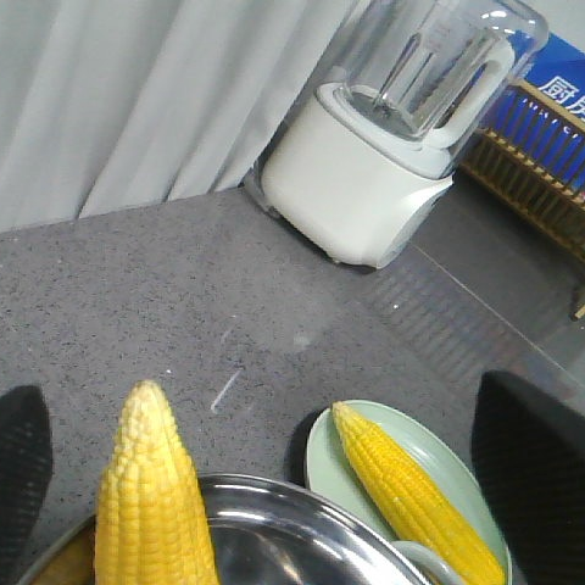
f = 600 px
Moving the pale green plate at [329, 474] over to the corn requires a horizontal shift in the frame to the right.
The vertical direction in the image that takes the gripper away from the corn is up.
